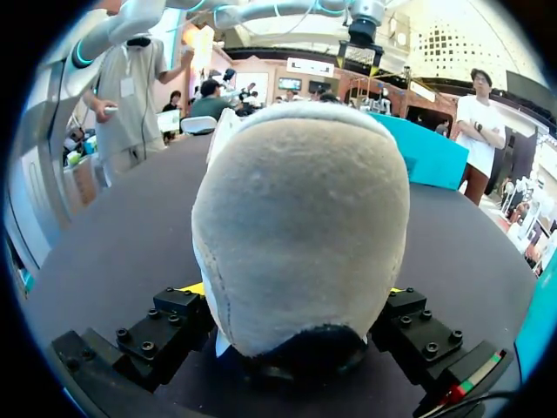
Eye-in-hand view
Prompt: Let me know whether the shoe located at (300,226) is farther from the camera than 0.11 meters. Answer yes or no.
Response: no

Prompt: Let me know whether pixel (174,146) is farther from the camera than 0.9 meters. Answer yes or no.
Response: no

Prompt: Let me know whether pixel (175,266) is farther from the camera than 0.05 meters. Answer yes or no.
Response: yes

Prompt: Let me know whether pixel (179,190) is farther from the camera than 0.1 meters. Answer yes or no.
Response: yes

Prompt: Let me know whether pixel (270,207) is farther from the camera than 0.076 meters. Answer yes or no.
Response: no

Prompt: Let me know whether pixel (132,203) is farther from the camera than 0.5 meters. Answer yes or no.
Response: no

